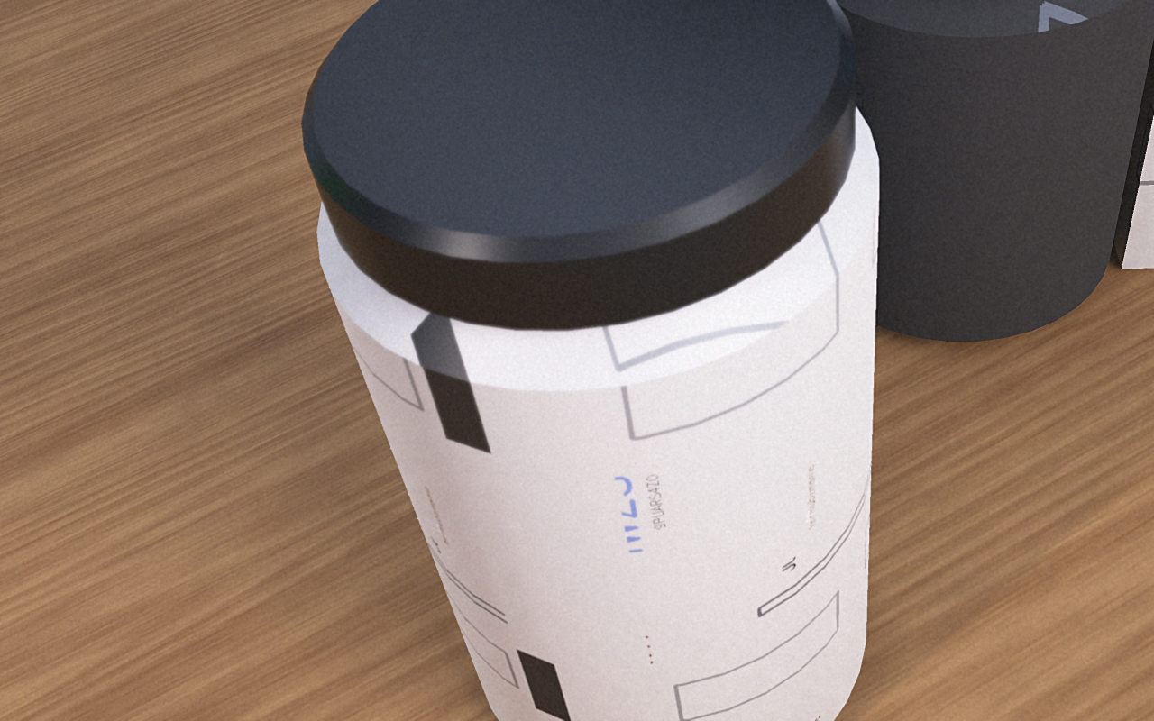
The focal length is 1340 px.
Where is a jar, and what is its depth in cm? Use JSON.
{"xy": [618, 337], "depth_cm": 15.8}
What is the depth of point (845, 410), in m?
0.186
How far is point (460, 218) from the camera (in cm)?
15.2
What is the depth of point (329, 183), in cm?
16.2
